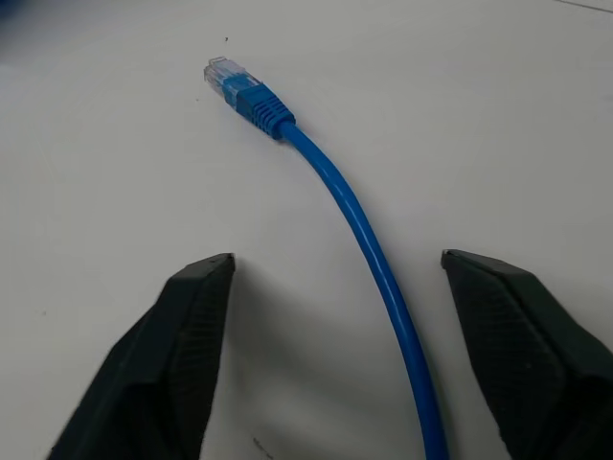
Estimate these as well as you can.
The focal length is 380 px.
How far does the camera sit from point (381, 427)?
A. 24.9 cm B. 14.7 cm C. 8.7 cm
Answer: C
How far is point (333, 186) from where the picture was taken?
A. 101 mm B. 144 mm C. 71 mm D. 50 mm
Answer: A
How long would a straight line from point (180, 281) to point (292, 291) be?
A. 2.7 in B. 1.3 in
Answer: B
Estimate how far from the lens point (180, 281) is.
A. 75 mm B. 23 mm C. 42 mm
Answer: A
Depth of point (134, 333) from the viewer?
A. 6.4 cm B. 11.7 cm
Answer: A
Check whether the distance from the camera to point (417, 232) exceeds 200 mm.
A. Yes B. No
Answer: B
